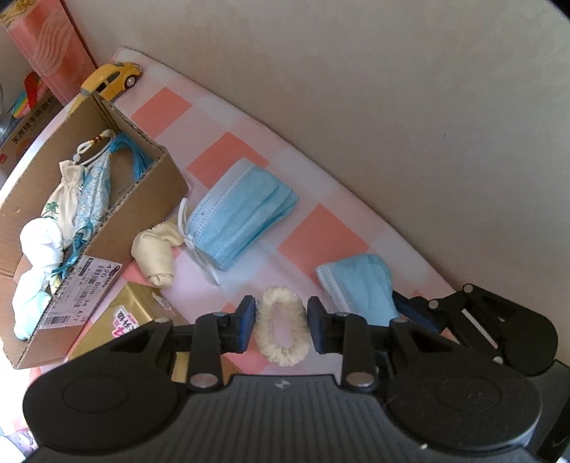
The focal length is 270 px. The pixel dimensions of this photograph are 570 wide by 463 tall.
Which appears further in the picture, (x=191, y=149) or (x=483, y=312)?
(x=191, y=149)

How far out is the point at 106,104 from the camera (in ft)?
0.594

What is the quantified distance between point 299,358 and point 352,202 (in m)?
0.144

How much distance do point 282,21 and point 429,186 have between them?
0.495 feet

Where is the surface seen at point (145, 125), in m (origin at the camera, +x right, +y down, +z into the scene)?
(-0.151, -0.126, 0.246)

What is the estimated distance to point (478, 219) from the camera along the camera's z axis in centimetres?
14.7

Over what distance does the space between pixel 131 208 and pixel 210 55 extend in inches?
6.62

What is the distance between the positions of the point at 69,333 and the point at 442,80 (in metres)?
0.326

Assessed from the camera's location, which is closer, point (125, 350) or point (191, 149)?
point (125, 350)

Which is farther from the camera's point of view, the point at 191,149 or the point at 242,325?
the point at 191,149

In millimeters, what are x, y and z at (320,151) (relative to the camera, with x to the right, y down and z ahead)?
(34, -78, 227)

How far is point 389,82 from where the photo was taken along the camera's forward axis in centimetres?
12.4

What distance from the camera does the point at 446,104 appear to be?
0.107 metres

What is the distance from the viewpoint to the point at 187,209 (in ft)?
0.732

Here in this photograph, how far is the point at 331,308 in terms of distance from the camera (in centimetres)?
20.7

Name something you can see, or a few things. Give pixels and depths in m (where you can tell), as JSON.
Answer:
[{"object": "fluffy cream fabric scrunchie", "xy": [282, 326]}, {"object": "pink-and-white checked tablecloth", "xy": [320, 228], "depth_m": 0.225}]

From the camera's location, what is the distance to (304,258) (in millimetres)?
218

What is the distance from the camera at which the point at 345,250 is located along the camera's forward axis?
8.72 inches
